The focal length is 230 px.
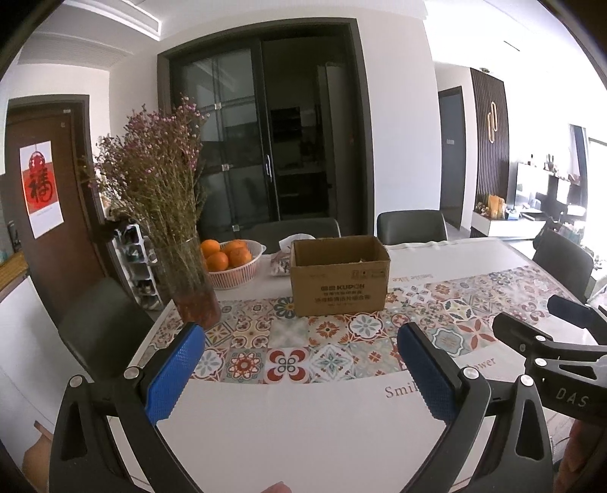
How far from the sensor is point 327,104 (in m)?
1.554

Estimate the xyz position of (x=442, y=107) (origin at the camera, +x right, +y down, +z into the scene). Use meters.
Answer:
(2.248, -2.380, 2.615)

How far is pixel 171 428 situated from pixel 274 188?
1.654 m

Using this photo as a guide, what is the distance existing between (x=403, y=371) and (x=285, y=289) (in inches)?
16.86

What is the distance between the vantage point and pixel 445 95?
7.713ft

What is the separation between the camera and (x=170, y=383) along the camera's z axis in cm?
7.4

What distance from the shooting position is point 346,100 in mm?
1520

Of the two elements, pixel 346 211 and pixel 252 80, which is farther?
pixel 346 211

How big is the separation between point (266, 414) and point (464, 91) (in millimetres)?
3650

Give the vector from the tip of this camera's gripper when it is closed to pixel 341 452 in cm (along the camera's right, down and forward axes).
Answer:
(6.5, 27.6, 14.2)

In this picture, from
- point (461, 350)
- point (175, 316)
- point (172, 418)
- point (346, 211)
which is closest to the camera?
point (172, 418)

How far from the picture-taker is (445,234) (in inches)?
37.89

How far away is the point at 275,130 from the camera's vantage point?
1.709 metres

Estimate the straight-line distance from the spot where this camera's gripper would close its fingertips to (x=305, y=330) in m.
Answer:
0.439

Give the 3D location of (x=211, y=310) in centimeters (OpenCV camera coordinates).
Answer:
(-23.6, 14.0, 57.6)

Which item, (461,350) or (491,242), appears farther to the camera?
(491,242)

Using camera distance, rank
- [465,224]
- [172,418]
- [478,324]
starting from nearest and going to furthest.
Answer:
[172,418], [478,324], [465,224]

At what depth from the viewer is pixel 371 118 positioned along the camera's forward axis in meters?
1.385

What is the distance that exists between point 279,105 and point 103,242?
6.133 feet

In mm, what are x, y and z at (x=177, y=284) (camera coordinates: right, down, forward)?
(-294, 64, 500)

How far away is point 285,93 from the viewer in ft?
5.117

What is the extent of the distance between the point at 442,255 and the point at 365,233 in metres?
1.041

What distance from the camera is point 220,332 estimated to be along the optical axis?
1.836ft

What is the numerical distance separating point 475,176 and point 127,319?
3.545 m

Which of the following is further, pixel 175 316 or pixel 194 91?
pixel 194 91

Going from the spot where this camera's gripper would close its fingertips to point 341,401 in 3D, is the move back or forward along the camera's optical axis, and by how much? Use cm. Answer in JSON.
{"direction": "forward", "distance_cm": 23.3}

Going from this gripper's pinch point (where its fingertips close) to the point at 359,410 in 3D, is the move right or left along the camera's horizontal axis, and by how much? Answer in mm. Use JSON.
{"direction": "right", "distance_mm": 105}
